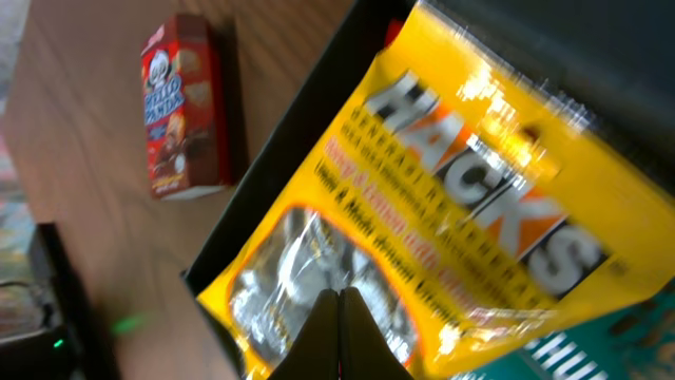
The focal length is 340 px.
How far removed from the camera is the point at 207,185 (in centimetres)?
25.8

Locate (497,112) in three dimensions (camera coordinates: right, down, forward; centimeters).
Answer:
(5.5, -2.5, 11.5)

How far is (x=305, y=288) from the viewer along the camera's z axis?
5.30 inches

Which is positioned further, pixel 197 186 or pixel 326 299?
pixel 197 186

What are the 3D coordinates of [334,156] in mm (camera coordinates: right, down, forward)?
(0, -12, 132)

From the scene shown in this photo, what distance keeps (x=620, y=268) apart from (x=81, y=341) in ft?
1.70

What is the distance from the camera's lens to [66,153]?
49.3cm

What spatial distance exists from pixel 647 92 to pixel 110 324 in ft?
1.67

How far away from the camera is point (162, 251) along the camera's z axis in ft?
1.13

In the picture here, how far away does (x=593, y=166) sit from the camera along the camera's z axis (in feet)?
0.33

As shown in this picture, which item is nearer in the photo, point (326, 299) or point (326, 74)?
point (326, 299)

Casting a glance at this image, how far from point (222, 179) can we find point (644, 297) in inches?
9.81

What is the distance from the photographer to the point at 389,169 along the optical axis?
12.2 cm

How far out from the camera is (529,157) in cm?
10.9

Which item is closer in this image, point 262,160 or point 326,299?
point 326,299

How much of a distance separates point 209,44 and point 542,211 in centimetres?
27.0

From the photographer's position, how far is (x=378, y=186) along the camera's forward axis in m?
0.12

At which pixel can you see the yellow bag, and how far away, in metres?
(454, 211), 0.113 metres
